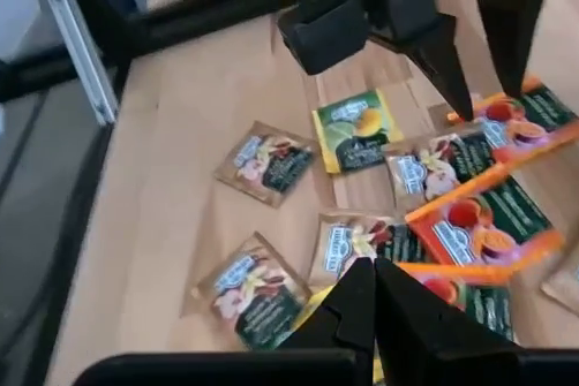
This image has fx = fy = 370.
Rotate the picture 270 degrees clockwise. Does the lime-green packet seen at [354, 122] end up above or below the brand logo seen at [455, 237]?
=> below
If you stuck a marker halfway between the lime-green packet seen at [354, 122] and the brand logo, which side of the marker would the brand logo be on, left or right?
=> right
Would making a life-size cutout of the brand logo as large as the red-orange packet seen at [482, 226] really is require scaling it down?
=> no
If you pull the red-orange packet seen at [482, 226] toward the centre of the photo, on which side of it are you, left or right?
=> left
If the photo were read like a map with north at the top, which of the brand logo or the lime-green packet seen at [354, 122] would be further south?
=> the brand logo
Lit by the same flash from equal distance, which of the red-orange packet seen at [482, 226] or the brand logo would block more of the light?
=> the red-orange packet
